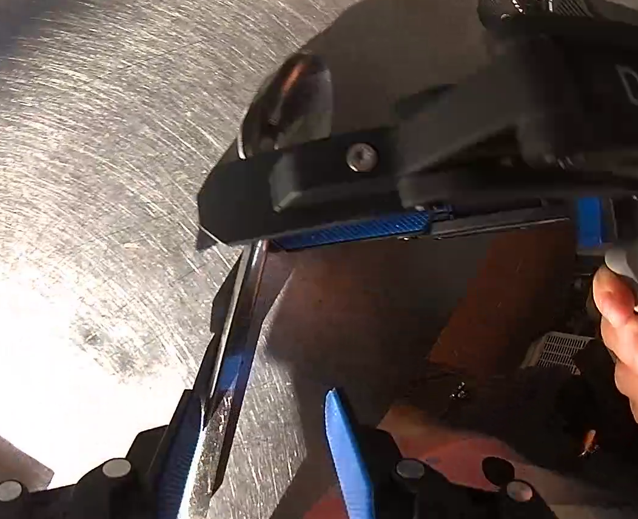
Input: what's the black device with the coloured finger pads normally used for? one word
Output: gripping
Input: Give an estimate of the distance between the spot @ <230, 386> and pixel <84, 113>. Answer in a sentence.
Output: They're about 0.111 metres apart.
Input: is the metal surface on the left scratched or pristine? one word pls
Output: scratched
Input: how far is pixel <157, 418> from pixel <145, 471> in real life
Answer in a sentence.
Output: I get 0.059 metres.
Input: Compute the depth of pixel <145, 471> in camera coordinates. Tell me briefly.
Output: Looks like 0.067 metres.
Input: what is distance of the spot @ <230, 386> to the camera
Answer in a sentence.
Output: I'd estimate 0.111 metres.
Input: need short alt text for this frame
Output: Black grippers over a shiny metal surface
